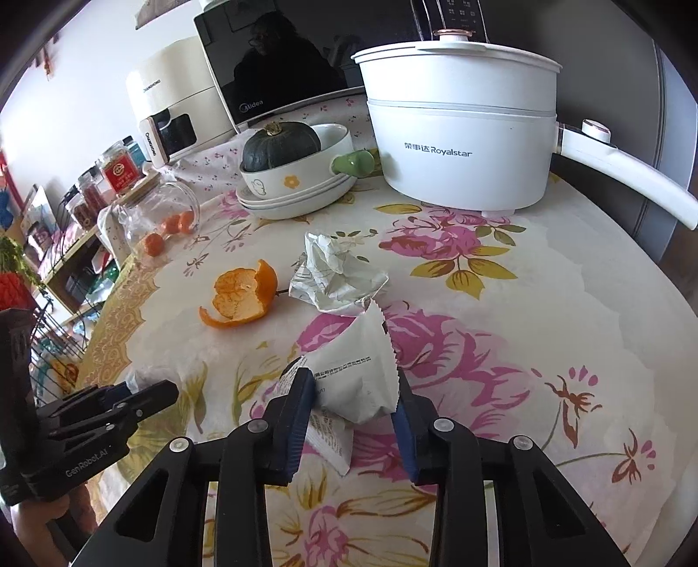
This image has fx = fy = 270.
1. If I drew a straight line from the point at (x=326, y=214) to the point at (x=259, y=288), how long would it be? Use cm. Number only.
15
2. Point to a white pot.
(x=463, y=144)
3. Locate a dark squash and estimate the distance from the camera (cm).
(x=282, y=146), 26 centimetres
4. how far away is the white wrapper at (x=362, y=375) from the camera in this shot
Use cm. Number only.
11
5. Point to a crumpled paper, then give the depth in cm.
(x=336, y=279), 17 centimetres
